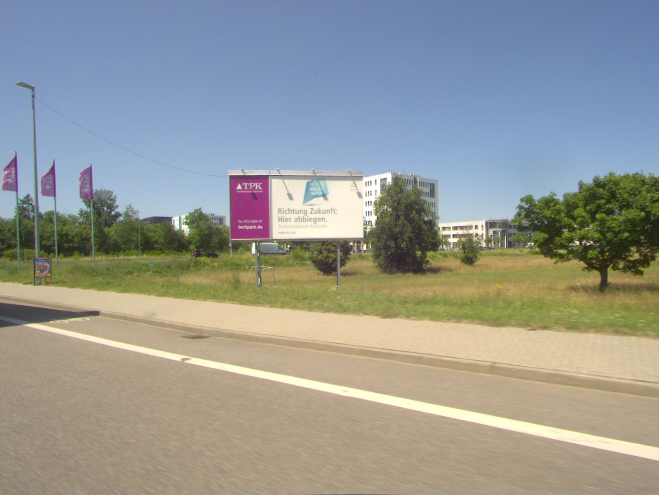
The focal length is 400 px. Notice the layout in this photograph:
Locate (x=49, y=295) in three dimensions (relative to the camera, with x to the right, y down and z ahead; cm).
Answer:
(-967, 163, 1459)

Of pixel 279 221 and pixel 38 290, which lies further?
pixel 279 221

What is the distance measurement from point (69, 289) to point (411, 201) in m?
45.2

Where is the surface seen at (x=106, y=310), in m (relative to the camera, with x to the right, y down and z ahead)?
(-5.96, 1.63, 11.17)

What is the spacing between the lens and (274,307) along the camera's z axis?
10.8 m

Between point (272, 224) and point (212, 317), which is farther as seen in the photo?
point (272, 224)

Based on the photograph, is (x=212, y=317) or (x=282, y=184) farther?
(x=282, y=184)

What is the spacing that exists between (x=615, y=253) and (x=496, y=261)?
58.8 metres

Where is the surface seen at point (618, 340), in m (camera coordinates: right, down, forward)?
(4.48, 1.39, 6.01)

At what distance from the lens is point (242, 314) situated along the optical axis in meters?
9.97

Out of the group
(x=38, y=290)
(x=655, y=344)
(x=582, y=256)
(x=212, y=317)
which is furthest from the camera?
(x=582, y=256)

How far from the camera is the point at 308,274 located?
175 feet

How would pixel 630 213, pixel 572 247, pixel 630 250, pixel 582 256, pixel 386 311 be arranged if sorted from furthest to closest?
1. pixel 572 247
2. pixel 582 256
3. pixel 630 250
4. pixel 630 213
5. pixel 386 311

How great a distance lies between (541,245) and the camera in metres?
25.8

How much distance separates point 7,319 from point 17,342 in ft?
11.0

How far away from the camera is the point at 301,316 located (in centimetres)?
950

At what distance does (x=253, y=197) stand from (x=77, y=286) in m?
10.2

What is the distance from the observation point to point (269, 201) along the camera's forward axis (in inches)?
968

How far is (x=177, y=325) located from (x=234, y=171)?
16522 millimetres

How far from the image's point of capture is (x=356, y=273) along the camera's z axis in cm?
5489

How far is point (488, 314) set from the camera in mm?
8153

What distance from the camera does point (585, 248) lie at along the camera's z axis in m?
25.9

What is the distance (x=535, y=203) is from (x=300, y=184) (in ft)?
46.0
